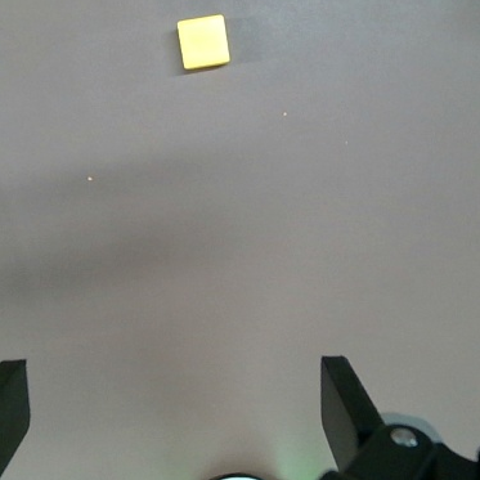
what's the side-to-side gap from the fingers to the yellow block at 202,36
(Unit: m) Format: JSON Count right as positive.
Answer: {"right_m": 0.009}
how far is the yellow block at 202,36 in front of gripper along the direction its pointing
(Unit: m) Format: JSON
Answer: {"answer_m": 0.385}
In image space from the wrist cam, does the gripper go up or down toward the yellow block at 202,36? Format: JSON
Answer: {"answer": "up"}
